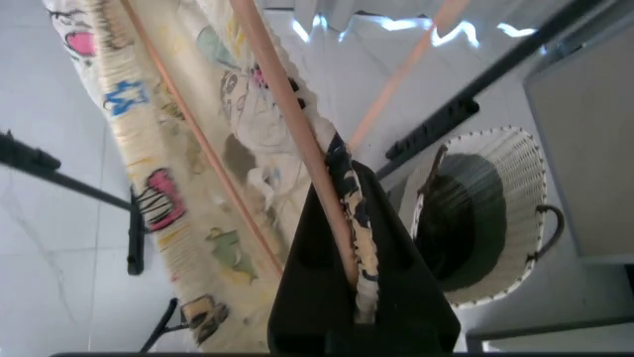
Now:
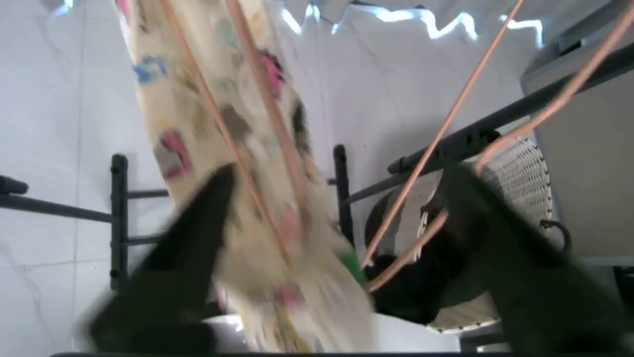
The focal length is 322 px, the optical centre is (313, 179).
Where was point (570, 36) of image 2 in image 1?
[572, 41]
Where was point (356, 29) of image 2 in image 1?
[361, 37]
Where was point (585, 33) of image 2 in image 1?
[587, 37]
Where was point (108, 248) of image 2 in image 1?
[126, 235]
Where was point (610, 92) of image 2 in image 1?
[610, 91]
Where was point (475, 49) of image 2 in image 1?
[477, 55]
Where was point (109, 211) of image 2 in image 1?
[128, 200]
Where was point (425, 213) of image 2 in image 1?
[421, 195]
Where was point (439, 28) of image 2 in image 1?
[441, 36]
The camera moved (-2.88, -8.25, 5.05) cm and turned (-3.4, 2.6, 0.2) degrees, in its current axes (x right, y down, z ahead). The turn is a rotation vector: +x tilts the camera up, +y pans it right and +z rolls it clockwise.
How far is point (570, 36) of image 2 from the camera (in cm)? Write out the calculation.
Same point in image 1: (572, 41)
Lens distortion: too large to triangulate
Depth: about 131.6 cm
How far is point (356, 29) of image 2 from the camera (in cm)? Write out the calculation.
Same point in image 1: (361, 37)
Lens distortion: small
Without the rotation = (361, 37) rotated by (3.4, -2.6, -0.2) degrees = (347, 14)
Shift in y = 14 - 29 = -15 px
Pixels from centre = 14 - 179 = -165 px
Depth = (focal length * move down - pixels from centre * move ahead) / shift = (322 * (-8.25) - (-165) * 5.05) / (-15) = (-2656.5 - (-833.25)) / (-15) = -1823.25 / (-15) = 121.5 cm
